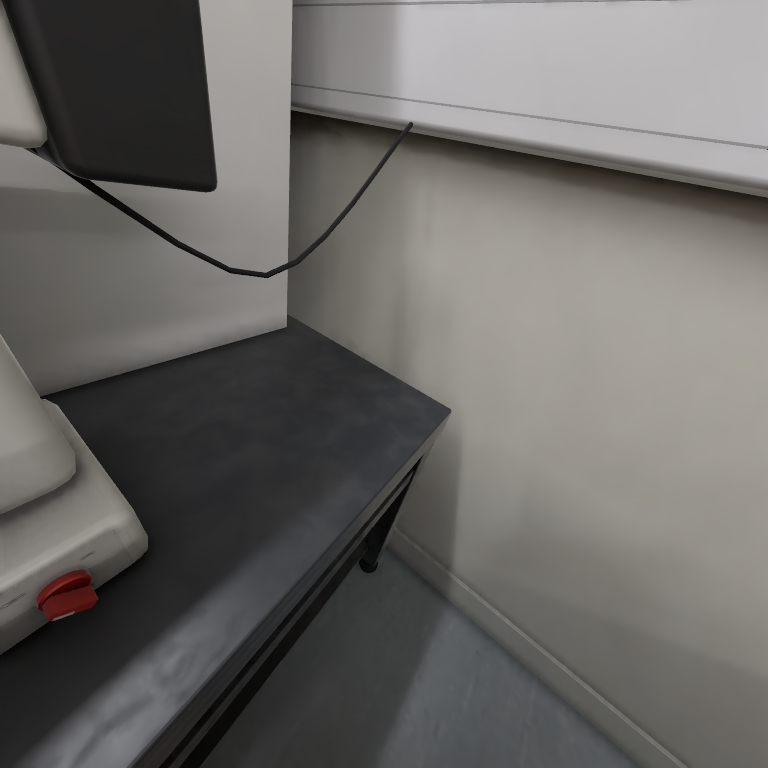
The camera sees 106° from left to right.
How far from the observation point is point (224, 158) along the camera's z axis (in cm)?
39.6

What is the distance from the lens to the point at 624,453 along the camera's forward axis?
0.45 meters

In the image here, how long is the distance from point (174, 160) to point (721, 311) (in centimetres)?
55.3

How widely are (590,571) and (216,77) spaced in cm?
98.8

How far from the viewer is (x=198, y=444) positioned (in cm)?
35.9

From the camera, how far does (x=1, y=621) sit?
0.593 ft

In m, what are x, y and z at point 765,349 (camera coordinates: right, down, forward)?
(0.439, -0.040, 0.329)

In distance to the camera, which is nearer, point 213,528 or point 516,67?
point 213,528

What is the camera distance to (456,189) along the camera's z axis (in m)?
0.45

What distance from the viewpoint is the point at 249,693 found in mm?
543

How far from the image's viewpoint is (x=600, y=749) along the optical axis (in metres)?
0.68

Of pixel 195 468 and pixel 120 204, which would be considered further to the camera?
pixel 195 468

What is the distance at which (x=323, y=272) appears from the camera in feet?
2.19

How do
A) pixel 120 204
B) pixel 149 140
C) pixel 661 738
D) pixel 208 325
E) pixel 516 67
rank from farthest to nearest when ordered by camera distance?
1. pixel 661 738
2. pixel 208 325
3. pixel 516 67
4. pixel 120 204
5. pixel 149 140

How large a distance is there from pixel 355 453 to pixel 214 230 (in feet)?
1.29

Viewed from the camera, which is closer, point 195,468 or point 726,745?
point 195,468

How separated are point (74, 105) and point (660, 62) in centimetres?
45.8

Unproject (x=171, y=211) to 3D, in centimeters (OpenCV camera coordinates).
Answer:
(-28.1, -22.8, 37.8)

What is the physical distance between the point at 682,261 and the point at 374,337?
19.37 inches

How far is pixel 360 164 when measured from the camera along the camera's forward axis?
51.9cm

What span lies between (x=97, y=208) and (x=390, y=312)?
441mm

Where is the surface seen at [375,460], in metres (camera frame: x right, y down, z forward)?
(-0.012, 0.107, 0.398)

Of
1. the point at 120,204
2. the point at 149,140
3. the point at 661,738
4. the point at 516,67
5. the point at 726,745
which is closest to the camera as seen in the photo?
the point at 149,140
